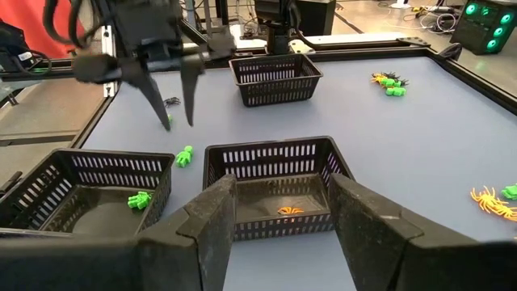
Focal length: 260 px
[INFO] the orange spider at (489, 202) vertical misalignment, end effector frame: Down by 4.4 in.
[INFO] the orange spider at (489, 202) left/right of gripper: Right.
[INFO] the dark slotted basket at (266, 88) fingertip range: 14.3 in.
